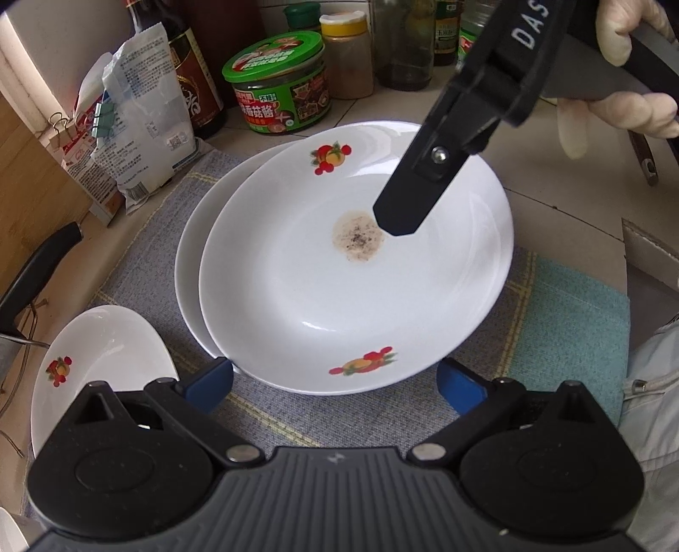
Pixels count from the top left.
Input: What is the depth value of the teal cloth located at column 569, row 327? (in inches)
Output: The depth is 6.6 inches.
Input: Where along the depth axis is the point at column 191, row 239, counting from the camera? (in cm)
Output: I'd estimate 19.3 centimetres.
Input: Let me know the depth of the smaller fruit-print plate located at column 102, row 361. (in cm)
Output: I'd say 19.2 centimetres.
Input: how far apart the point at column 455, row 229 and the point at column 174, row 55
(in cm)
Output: Approximately 29.0 centimetres.
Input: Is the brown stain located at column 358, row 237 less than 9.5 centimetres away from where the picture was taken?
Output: no
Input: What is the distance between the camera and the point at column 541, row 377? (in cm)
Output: It's 15.9 centimetres away.
